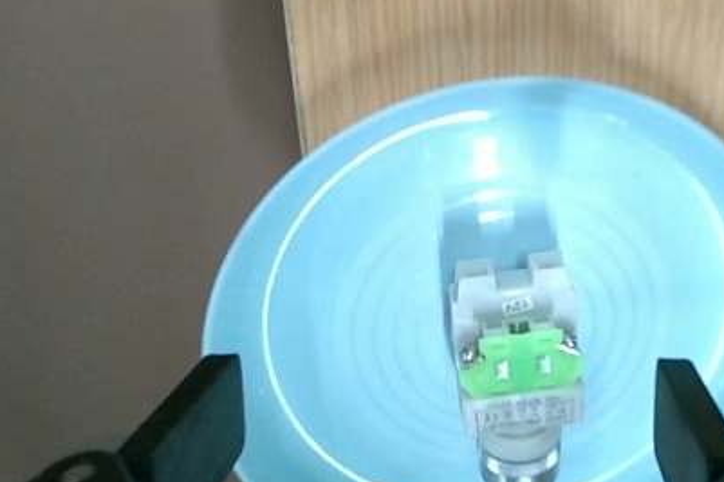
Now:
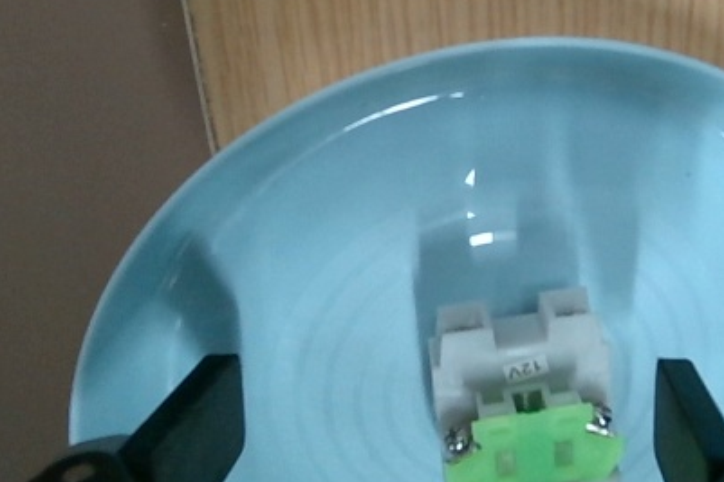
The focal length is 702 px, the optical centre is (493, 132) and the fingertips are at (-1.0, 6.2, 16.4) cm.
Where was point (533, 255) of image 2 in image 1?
[525, 228]
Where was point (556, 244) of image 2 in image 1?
[541, 220]
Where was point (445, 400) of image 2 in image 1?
[460, 326]
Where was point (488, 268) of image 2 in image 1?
[492, 237]
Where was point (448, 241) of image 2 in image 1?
[464, 216]
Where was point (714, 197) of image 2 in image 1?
[654, 189]
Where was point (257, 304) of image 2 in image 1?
[329, 258]
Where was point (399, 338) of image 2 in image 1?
[427, 286]
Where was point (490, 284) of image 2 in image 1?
[494, 249]
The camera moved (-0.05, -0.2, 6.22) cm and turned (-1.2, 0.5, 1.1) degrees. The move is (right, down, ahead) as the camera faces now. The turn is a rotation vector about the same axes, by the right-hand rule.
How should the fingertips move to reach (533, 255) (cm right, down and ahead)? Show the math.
Same point in image 1: (525, 228)
Lens distortion: small
With the camera's turn undone = (525, 228) rotated by (1.2, -0.5, -1.1) degrees = (520, 212)
Disparity in y = 212 − 255 = -43 px
Pixels from centre = 212 − 132 = 80 px
Depth = (focal length × move down − pixels from centre × move ahead) / disparity = (702 × (-0.2) − 80 × 6.22) / (-43) = (-140.4 − 497.6) / (-43) = -638 / (-43) = 14.8 cm
Right of the camera = (x − centre x) × depth / focal length = (533 − 493) × 14.8 / 702 = 0.8 cm
Down from the camera = (y − centre y) × depth / focal length = (255 − 132) × 14.8 / 702 = 2.6 cm
From the fingertips = (right, down, depth) − fingertips = (0.8, 2.6, 14.8) − (-1.0, 6.2, 16.4) = (1.8, -3.6, -1.6) cm
Between the fingers? no
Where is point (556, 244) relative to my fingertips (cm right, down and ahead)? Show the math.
Same point in image 1: (541, 220)
Lens distortion: small
With the camera's turn undone = (541, 220) rotated by (1.2, -0.5, -1.1) degrees = (536, 204)
Disparity in y = 204 − 244 = -40 px
Pixels from centre = 204 − 132 = 72 px
Depth = (focal length × move down − pixels from centre × move ahead) / disparity = (702 × (-0.2) − 72 × 6.22) / (-40) = (-140.4 − 447.84) / (-40) = -588.24 / (-40) = 14.7 cm
Right of the camera = (x − centre x) × depth / focal length = (556 − 493) × 14.7 / 702 = 1.3 cm
Down from the camera = (y − centre y) × depth / focal length = (244 − 132) × 14.7 / 702 = 2.3 cm
From the fingertips = (right, down, depth) − fingertips = (1.3, 2.3, 14.7) − (-1.0, 6.2, 16.4) = (2.3, -3.9, -1.7) cm
Between the fingers? no
